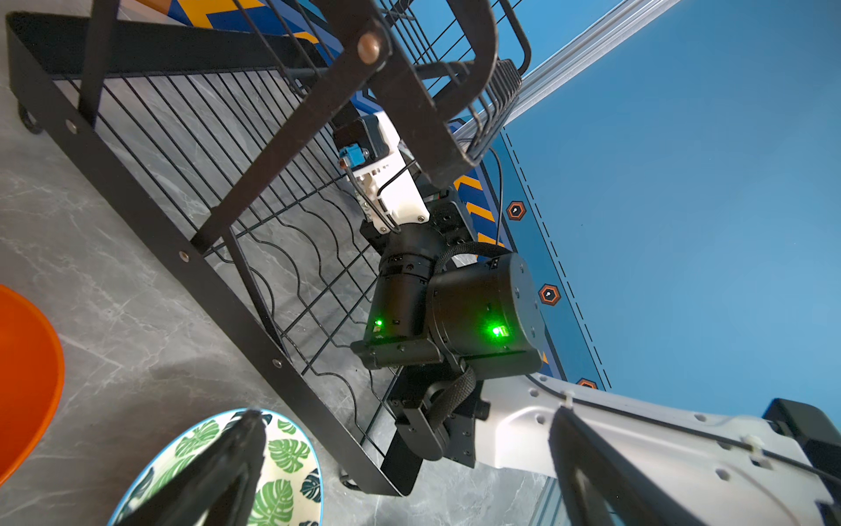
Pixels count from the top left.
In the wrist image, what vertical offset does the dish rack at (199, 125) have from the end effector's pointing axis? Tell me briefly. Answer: 2.6 inches up in the wrist view.
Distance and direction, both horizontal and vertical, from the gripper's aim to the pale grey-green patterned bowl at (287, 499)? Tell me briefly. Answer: Move 3.6 inches left and 6.4 inches down.
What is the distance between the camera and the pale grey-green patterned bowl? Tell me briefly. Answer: Roughly 8.7 inches.
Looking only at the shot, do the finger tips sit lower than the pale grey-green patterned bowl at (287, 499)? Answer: No.
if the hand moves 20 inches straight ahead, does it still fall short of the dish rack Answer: No.
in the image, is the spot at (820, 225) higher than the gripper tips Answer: Yes.
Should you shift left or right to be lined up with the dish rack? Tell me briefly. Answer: Left, that's it.
